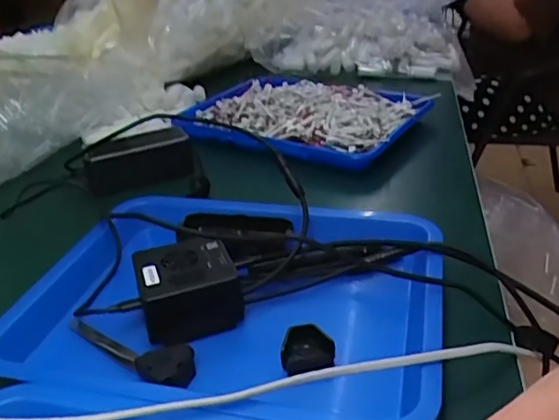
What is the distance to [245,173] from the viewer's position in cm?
77.3

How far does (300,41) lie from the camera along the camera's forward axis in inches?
39.29

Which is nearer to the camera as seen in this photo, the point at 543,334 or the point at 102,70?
the point at 543,334

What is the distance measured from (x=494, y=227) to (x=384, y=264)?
1068mm

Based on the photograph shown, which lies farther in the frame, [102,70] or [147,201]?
[102,70]

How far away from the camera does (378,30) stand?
100.2 cm

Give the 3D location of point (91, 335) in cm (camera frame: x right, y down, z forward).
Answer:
(-15.1, 10.1, 45.2)

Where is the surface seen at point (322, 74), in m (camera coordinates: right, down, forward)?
(0.078, -0.246, 1.020)

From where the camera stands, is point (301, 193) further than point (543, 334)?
Yes

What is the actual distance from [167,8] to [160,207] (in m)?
0.498

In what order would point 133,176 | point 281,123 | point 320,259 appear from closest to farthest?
point 320,259 → point 133,176 → point 281,123

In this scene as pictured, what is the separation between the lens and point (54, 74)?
0.753 meters

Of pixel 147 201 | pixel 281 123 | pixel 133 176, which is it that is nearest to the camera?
pixel 147 201

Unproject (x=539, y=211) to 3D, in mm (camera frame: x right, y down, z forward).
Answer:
(723, 4, 1565)

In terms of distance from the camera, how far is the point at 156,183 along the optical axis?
655mm

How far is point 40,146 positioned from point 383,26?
23.77 inches

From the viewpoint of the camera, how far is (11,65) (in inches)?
28.77

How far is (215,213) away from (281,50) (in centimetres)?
55.4

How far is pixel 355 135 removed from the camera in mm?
715

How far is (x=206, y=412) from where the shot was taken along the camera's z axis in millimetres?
341

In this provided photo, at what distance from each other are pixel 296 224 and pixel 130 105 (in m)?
0.433

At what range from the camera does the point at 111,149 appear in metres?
0.664

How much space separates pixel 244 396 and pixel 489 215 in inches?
49.28
